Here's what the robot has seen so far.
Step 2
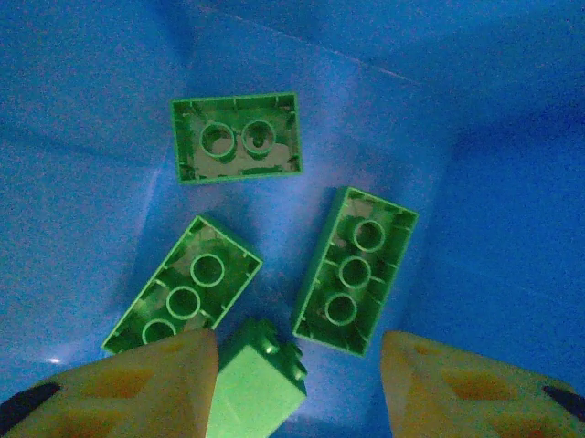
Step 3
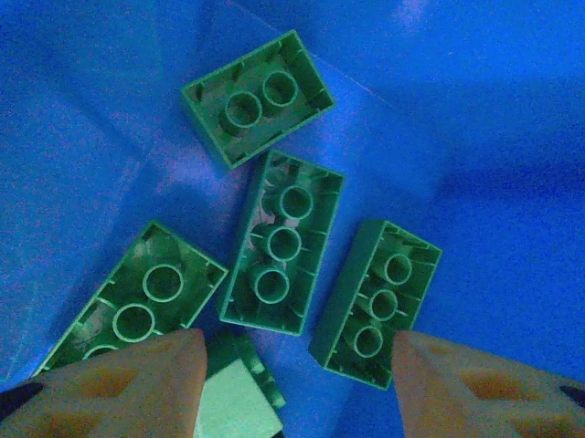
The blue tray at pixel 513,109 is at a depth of 5.1 inches.
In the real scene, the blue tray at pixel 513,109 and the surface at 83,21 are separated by 6.4 inches, point to point.
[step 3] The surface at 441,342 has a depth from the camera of 3.2 inches.
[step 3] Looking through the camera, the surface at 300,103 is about 5.5 inches away.
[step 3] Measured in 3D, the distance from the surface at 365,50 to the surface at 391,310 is 4.1 inches.
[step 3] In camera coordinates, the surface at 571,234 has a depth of 4.4 inches.
